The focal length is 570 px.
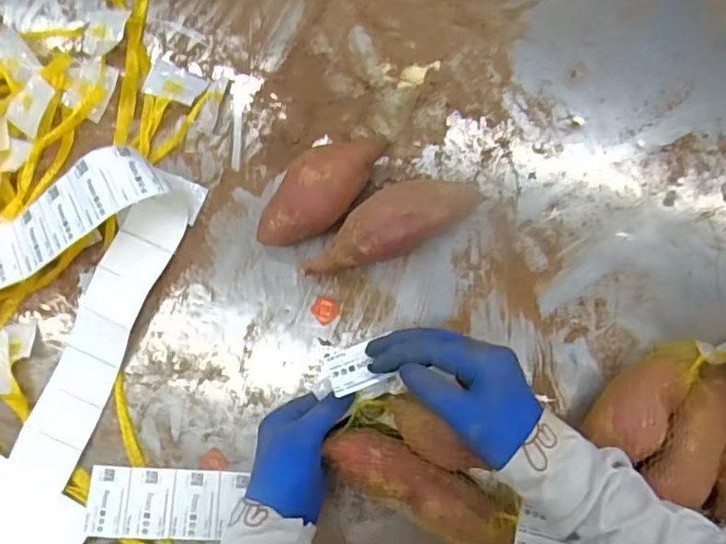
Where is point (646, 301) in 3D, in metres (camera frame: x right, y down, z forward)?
(0.256, 0.027, 0.512)

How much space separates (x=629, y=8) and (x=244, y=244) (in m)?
0.437

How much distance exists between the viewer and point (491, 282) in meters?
0.527

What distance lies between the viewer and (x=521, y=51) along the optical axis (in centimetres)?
54.7

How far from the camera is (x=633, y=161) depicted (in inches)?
20.78

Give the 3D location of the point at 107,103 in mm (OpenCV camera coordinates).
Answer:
(-257, -170, 569)

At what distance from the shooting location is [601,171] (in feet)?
1.737

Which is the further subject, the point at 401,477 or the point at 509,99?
the point at 509,99

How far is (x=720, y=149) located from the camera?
52.3 cm

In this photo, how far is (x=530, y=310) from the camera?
52.2 centimetres

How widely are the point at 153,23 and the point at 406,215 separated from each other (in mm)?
337

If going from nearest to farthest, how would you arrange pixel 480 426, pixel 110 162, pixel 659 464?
pixel 480 426 < pixel 659 464 < pixel 110 162

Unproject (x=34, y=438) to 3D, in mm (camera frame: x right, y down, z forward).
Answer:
(-306, 155, 528)

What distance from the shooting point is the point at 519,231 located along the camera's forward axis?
530mm

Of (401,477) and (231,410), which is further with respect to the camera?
(231,410)

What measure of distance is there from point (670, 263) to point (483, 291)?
0.169 m

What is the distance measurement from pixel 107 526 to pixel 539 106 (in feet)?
1.815

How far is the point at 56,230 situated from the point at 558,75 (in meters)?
0.487

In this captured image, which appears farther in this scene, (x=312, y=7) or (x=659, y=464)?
(x=312, y=7)

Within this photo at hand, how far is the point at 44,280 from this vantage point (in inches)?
21.71

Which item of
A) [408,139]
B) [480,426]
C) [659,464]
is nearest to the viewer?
[480,426]

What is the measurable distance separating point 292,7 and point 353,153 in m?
0.188

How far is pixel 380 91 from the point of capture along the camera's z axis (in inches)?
21.89
